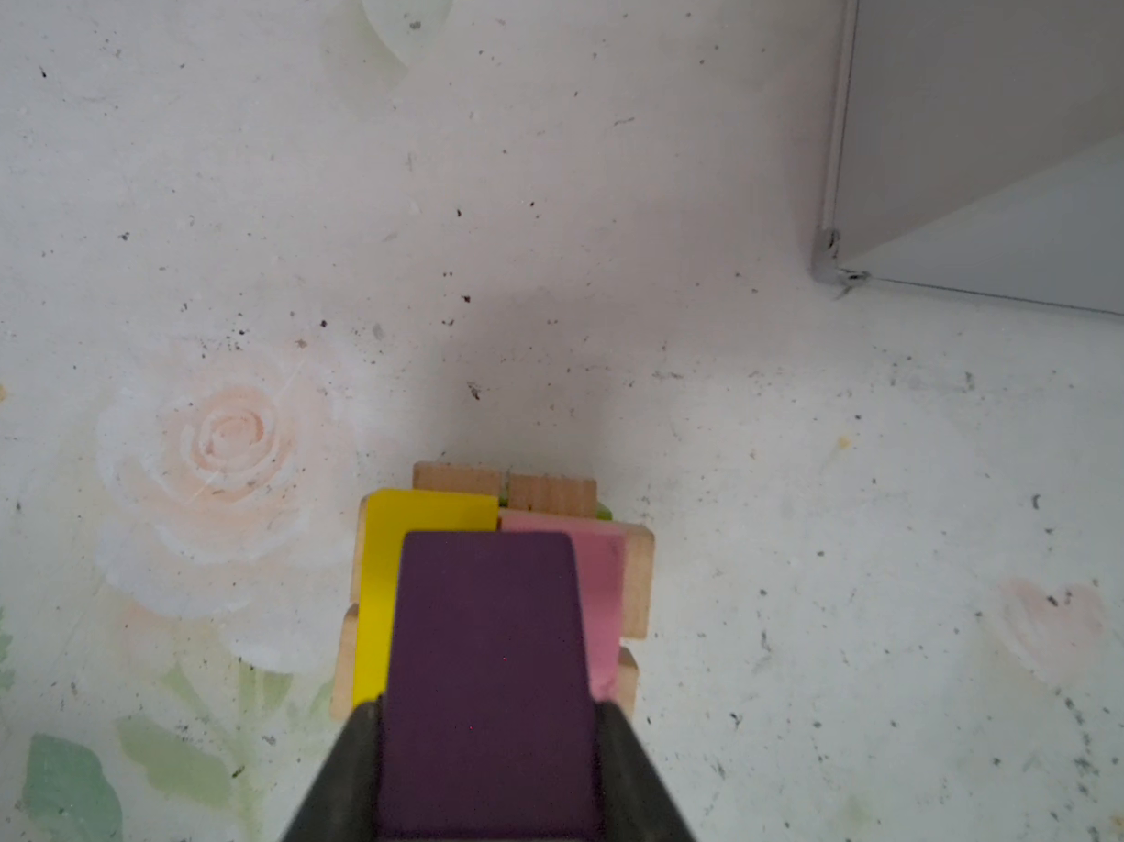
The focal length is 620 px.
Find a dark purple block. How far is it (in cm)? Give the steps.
Position in the image: (488, 710)
Edge pixels: (387, 685), (588, 690)
Span in the image = √((588 - 387)² + (690 - 685)²) = 201 px
Physical span ≈ 2.9 cm
Depth = focal length · physical span / span in the image = 620 · 2.9 / 201 = 8.9 cm
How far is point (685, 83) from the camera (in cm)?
21.8
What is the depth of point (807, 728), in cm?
20.6
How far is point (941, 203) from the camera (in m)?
0.15
